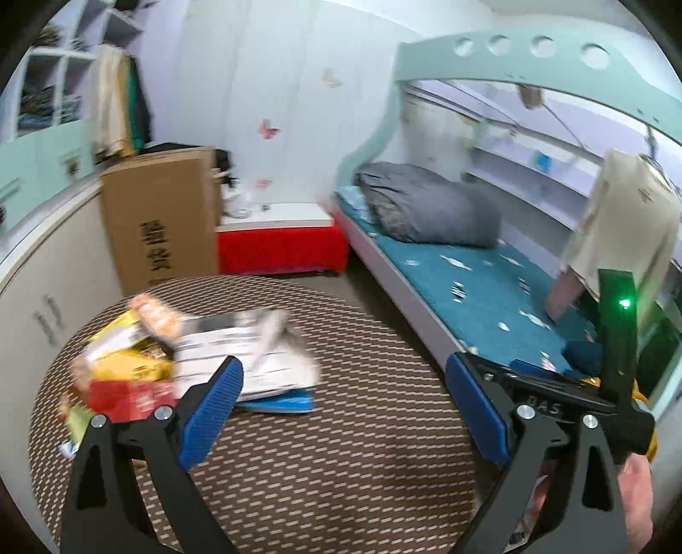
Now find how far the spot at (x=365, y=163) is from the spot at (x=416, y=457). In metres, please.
1.76 metres
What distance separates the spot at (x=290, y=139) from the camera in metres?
1.43 metres
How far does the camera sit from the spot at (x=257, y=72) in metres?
1.09 metres
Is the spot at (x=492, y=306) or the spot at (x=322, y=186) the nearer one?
The spot at (x=492, y=306)
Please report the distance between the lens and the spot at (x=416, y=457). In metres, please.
0.22 metres
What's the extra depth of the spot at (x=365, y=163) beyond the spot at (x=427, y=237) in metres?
0.32 metres
